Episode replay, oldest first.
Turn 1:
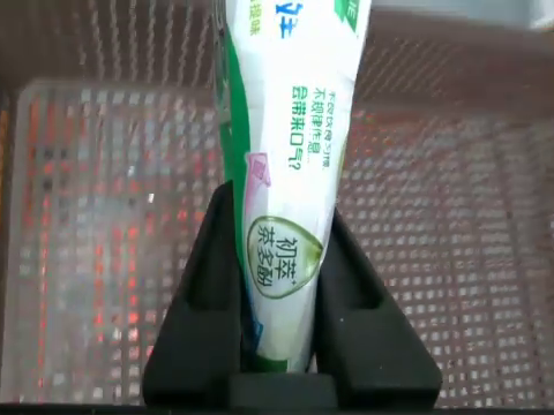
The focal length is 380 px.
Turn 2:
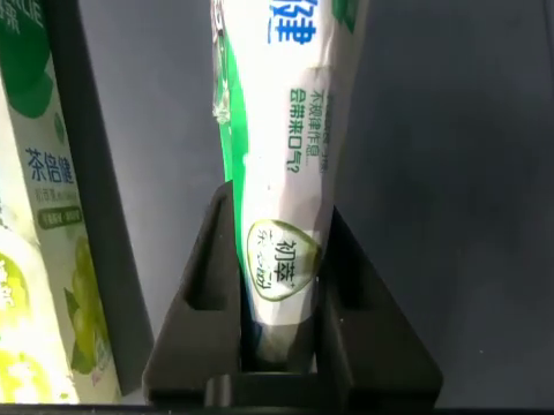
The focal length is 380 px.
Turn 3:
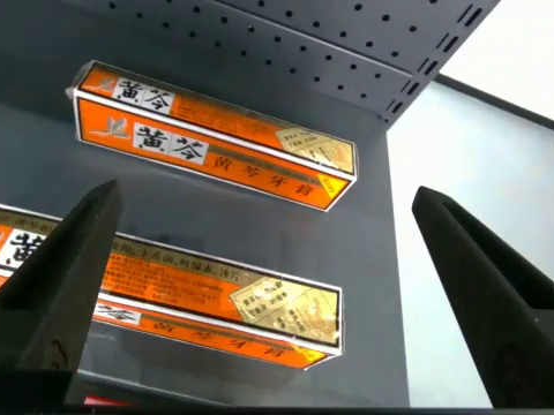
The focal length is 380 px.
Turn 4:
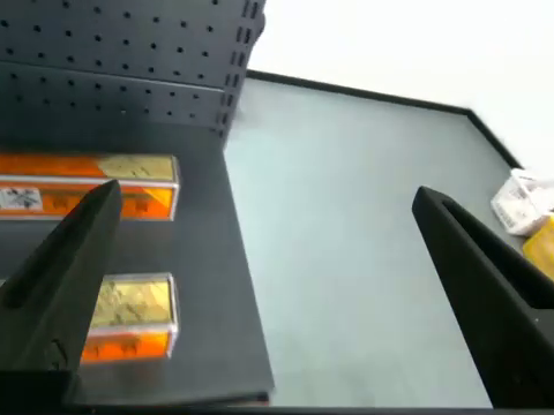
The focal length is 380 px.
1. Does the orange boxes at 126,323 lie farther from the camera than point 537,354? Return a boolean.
true
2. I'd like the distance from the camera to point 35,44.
Roughly 31.1 cm from the viewpoint.
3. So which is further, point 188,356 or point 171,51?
Point 171,51, by depth.
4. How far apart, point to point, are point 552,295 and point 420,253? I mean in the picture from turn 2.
Approximately 7.8 cm.
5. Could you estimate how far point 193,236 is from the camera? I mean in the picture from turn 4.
About 31.4 cm.
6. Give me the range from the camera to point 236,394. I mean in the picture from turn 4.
Depth: 25.5 cm.
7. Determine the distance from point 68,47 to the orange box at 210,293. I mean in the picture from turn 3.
Estimated: 23.2 cm.
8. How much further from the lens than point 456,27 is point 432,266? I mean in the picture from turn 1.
Something like 7.2 cm.
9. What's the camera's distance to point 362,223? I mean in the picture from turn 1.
It's about 29.4 cm away.
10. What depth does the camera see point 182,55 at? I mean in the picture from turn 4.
Point 182,55 sits about 35.4 cm away.
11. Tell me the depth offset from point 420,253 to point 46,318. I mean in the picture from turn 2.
That's about -7.4 cm.
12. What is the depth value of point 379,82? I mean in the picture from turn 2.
Point 379,82 sits about 18.2 cm away.
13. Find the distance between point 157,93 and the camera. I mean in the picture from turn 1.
Roughly 24.7 cm from the viewpoint.
